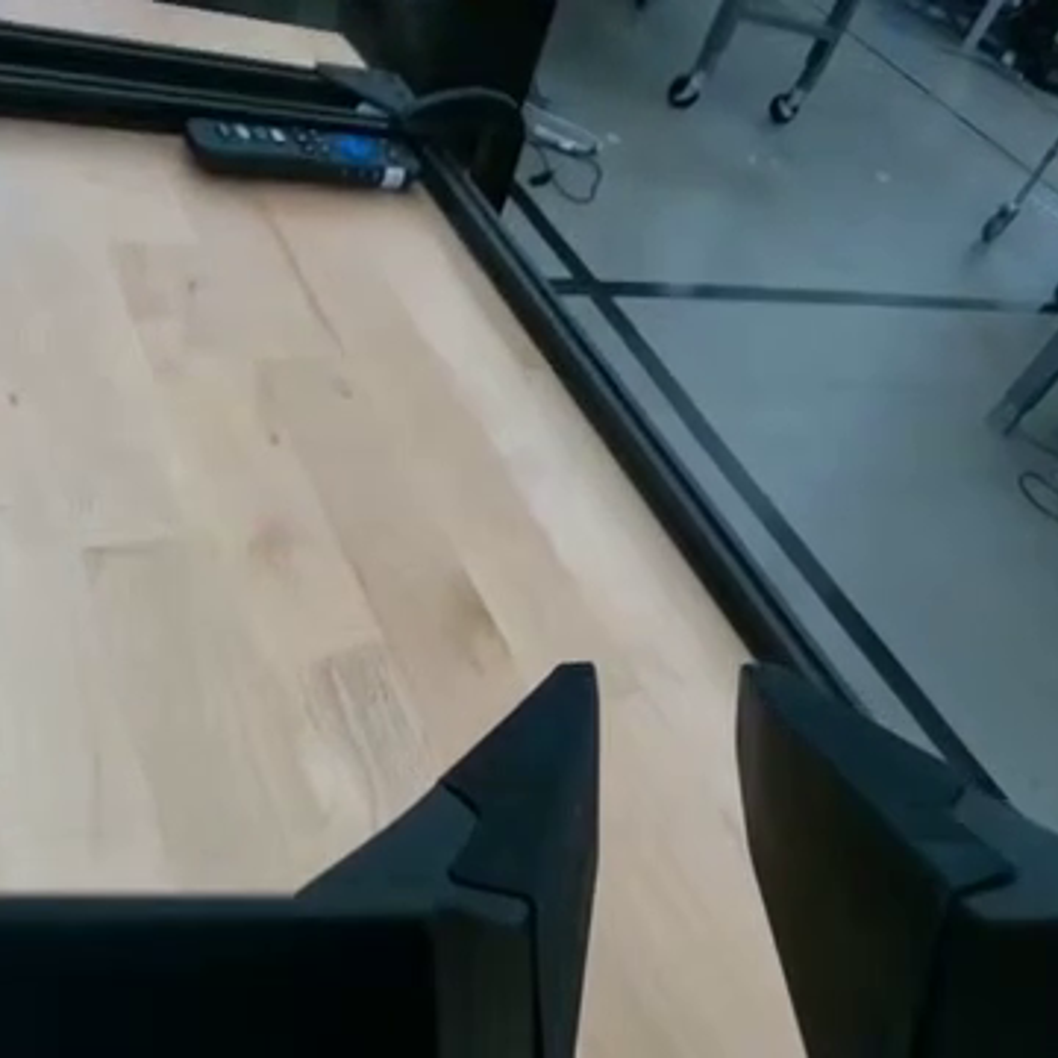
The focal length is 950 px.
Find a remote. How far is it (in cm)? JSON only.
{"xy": [239, 148], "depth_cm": 53.0}
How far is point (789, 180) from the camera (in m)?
3.464
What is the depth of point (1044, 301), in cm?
356.1
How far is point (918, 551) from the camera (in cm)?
211.2
